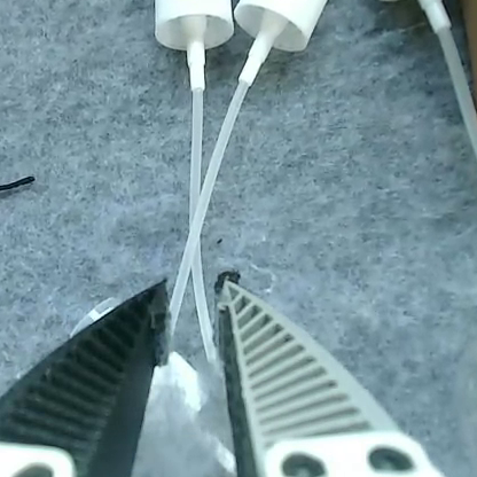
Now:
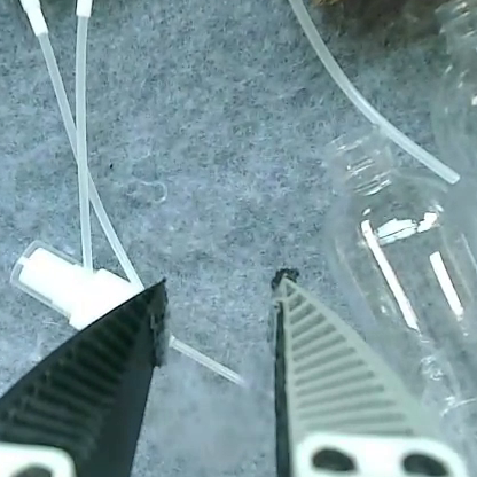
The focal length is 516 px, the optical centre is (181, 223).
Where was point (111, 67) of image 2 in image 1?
[250, 142]
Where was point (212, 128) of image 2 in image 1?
[340, 230]
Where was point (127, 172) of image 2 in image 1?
[235, 252]
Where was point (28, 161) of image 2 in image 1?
[131, 213]
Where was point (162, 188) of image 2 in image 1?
[270, 278]
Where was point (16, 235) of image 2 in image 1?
[89, 290]
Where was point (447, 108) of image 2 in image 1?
out of view
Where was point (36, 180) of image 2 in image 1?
[132, 236]
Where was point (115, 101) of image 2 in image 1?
[243, 177]
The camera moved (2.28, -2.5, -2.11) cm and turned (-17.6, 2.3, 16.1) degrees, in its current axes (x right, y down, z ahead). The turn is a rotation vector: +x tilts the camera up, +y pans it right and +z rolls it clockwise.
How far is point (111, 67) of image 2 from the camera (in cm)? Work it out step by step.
Match in image 1: (250, 142)
Lens distortion: small
Without the rotation = (250, 142) rotated by (17.6, -2.3, -16.1) degrees = (184, -47)
Disparity in y = -47 - 67 = -114 px
Pixels from centre = -47 - 223 = -270 px
Depth = (focal length * move down - pixels from centre * move ahead) / disparity = (516 * (-2.5) - (-270) * (-2.11)) / (-114) = (-1290 - 569.7) / (-114) = -1859.7 / (-114) = 16.3 cm
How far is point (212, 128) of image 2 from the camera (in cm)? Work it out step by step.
Match in image 1: (340, 230)
Lens distortion: small
Without the rotation = (340, 230) rotated by (17.6, -2.3, -16.1) degrees = (299, 25)
Disparity in y = 25 - 128 = -103 px
Pixels from centre = 25 - 223 = -198 px
Depth = (focal length * move down - pixels from centre * move ahead) / disparity = (516 * (-2.5) - (-198) * (-2.11)) / (-103) = (-1290 - 417.78) / (-103) = -1707.78 / (-103) = 16.6 cm
